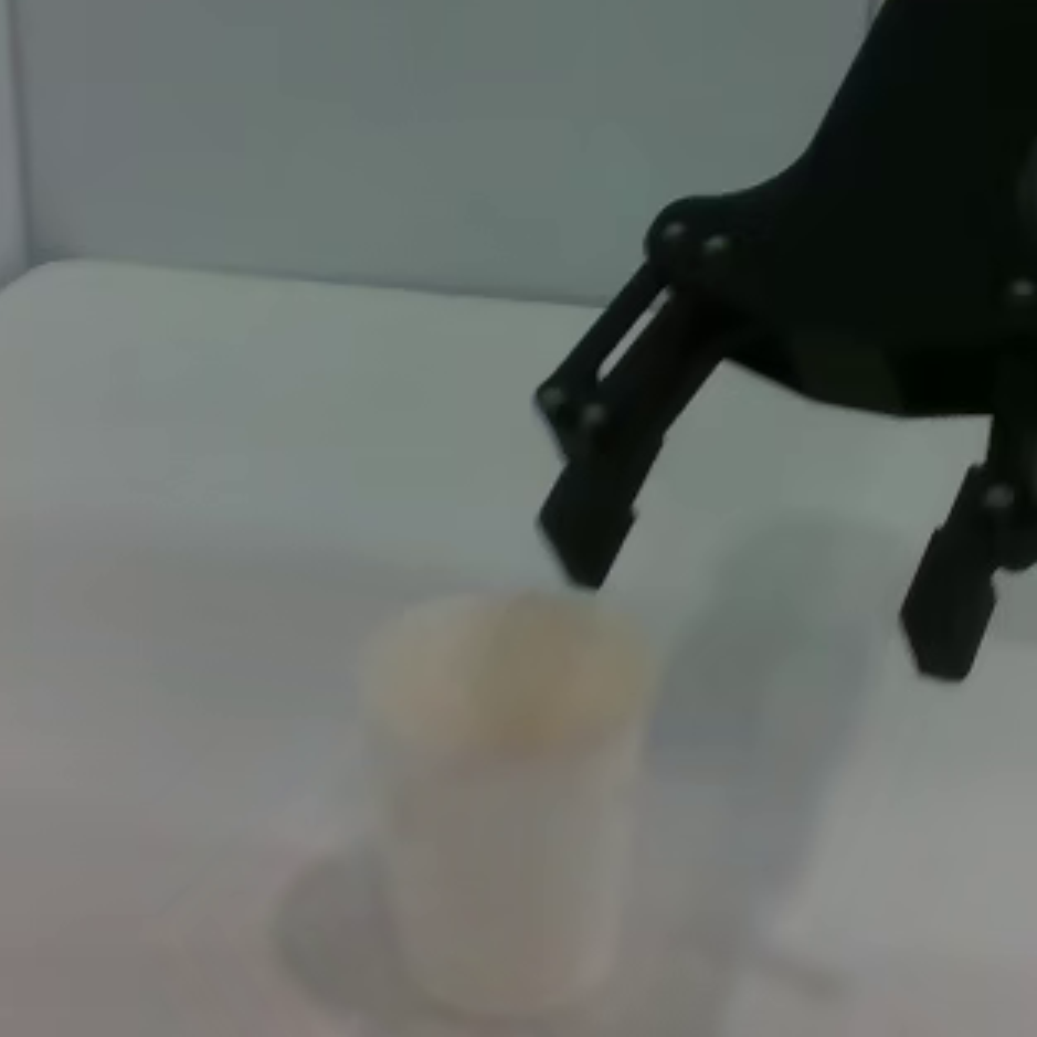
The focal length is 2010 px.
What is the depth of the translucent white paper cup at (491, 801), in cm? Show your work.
Physical size ≈ 5.8 cm
Edges: (379, 801), (631, 801)
Apparent size = 631 - 379 = 252 px
Distance = focal length · physical size / apparent size = 2010 · 5.8 / 252 = 46.3 cm
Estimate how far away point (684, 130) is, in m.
0.89
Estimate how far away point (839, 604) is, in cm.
67.7
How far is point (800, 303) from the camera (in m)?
0.40
